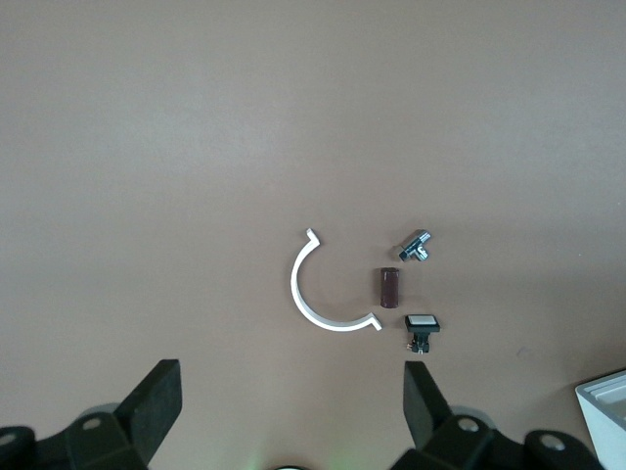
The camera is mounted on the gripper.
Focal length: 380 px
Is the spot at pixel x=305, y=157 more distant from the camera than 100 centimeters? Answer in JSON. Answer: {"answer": false}
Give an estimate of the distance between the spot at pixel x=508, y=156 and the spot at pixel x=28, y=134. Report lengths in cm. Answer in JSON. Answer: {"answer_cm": 76.4}
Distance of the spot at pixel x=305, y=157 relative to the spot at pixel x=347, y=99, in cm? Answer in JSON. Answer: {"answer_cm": 10.8}
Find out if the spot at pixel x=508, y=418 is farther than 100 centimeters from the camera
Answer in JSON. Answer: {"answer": false}
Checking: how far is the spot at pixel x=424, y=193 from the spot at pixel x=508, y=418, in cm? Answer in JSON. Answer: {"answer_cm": 42.5}
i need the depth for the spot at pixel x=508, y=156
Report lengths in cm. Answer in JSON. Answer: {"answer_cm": 58.3}
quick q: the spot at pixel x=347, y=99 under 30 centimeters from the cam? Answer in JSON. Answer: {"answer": false}
